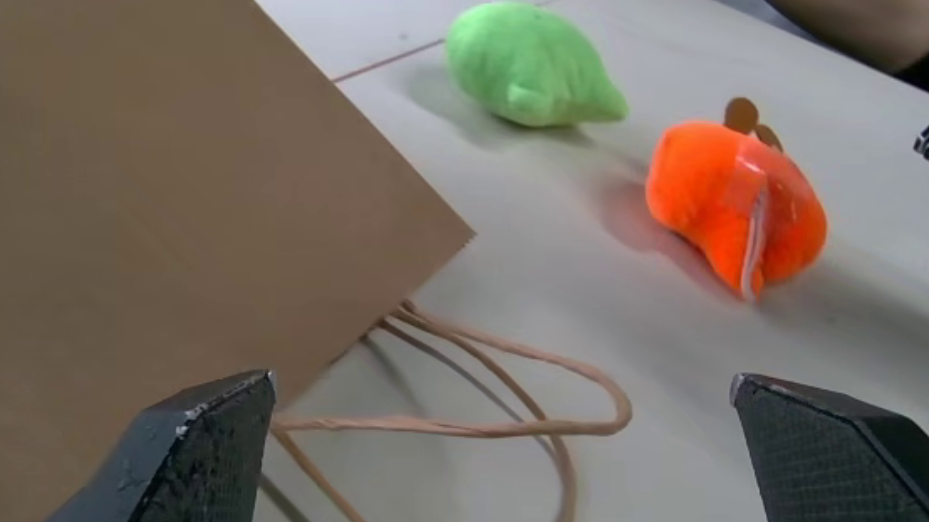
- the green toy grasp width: 8.2 cm
